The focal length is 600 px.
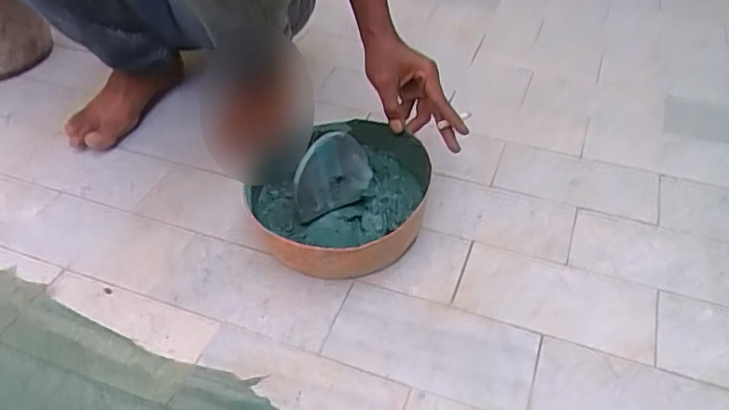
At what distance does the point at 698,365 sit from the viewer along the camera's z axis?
22.93 inches

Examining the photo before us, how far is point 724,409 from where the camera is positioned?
0.550 m

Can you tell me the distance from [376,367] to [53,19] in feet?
2.133

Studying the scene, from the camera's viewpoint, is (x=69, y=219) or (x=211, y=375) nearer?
(x=211, y=375)

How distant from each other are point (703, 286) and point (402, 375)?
13.93 inches

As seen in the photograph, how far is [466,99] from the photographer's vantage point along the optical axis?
96.8cm

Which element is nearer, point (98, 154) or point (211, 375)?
point (211, 375)

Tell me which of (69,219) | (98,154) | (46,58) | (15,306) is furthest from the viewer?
(46,58)

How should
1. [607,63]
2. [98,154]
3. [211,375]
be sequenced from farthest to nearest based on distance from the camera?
[607,63] > [98,154] > [211,375]

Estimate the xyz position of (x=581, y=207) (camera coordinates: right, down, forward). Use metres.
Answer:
(0.273, 0.003, 0.751)

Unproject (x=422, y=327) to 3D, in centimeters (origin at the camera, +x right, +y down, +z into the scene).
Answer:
(6.0, 12.6, 61.2)

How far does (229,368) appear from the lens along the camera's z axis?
580 millimetres

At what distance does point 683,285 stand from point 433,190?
11.87 inches

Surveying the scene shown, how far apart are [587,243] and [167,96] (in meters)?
0.664

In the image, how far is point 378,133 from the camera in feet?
2.580

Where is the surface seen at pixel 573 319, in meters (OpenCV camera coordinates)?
(0.220, 0.120, 0.627)

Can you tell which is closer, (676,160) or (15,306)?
(15,306)

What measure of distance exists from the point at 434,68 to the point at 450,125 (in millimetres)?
73

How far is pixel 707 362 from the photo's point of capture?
58.5 centimetres

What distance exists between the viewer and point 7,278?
0.677 meters

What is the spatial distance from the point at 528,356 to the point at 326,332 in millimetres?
200

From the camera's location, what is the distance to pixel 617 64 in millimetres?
1032

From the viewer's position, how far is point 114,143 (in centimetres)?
84.3
